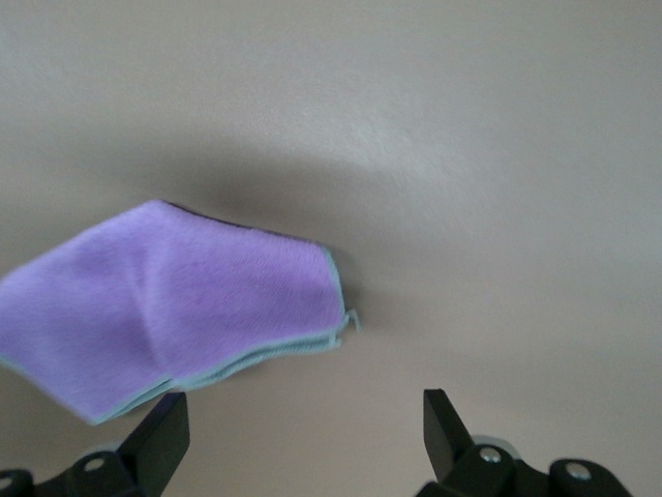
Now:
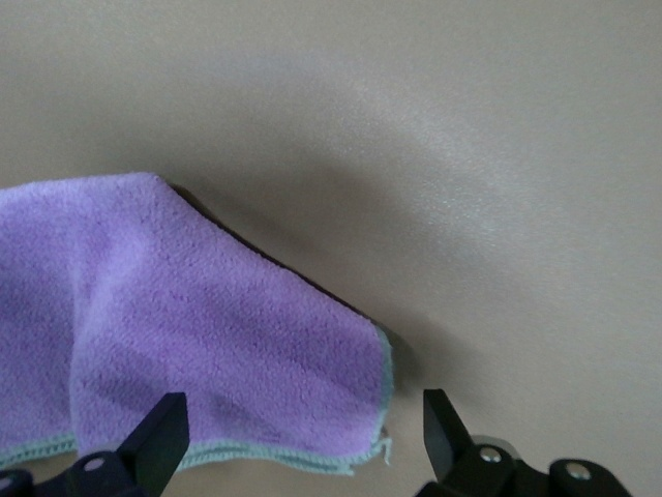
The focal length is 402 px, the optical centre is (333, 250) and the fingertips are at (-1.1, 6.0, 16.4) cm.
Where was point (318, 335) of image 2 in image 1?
[283, 259]
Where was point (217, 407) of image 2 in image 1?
[242, 324]
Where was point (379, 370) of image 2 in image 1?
[327, 268]
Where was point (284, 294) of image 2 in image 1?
[257, 242]
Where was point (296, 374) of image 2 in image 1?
[279, 286]
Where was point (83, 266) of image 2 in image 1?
[133, 269]
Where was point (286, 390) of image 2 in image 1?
[276, 299]
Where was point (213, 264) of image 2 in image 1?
[210, 237]
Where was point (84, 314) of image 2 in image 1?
[144, 297]
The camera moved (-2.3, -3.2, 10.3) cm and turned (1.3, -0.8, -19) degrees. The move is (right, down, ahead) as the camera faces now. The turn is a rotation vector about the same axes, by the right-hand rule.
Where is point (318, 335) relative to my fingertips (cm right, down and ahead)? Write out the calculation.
Same point in image 1: (283, 259)
Lens distortion: small
With the camera's turn undone = (283, 259) rotated by (-1.3, 0.8, 19) degrees = (287, 252)
Shift in y = 252 - 335 = -83 px
Pixels from centre = 252 - 250 = 2 px
Depth = (focal length · move down - pixels from centre · move ahead) / shift = (402 · (-3.2) - 2 · 10.3) / (-83) = (-1286.4 - 20.6) / (-83) = -1307 / (-83) = 15.7 cm
Right of the camera = (x - centre x) · depth / focal length = (318 - 333) · 15.7 / 402 = -0.6 cm
Down from the camera = (y - centre y) · depth / focal length = (335 - 250) · 15.7 / 402 = 3.3 cm
From the fingertips = (right, down, depth) - fingertips = (-0.6, 3.3, 15.7) - (-1.1, 6.0, 16.4) = (0.5, -2.7, -0.7) cm
Between the fingers? no
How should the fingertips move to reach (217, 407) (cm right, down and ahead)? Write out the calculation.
Same point in image 1: (242, 324)
Lens distortion: small
With the camera's turn undone = (242, 324) rotated by (-1.3, 0.8, 19) degrees = (227, 300)
Shift in y = 300 - 407 = -107 px
Pixels from centre = 300 - 250 = 50 px
Depth = (focal length · move down - pixels from centre · move ahead) / shift = (402 · (-3.2) - 50 · 10.3) / (-107) = (-1286.4 - 515) / (-107) = -1801.4 / (-107) = 16.8 cm
Right of the camera = (x - centre x) · depth / focal length = (217 - 333) · 16.8 / 402 = -4.8 cm
Down from the camera = (y - centre y) · depth / focal length = (407 - 250) · 16.8 / 402 = 6.6 cm
From the fingertips = (right, down, depth) - fingertips = (-4.8, 6.6, 16.8) - (-1.1, 6.0, 16.4) = (-3.7, 0.6, 0.4) cm
Between the fingers? maybe
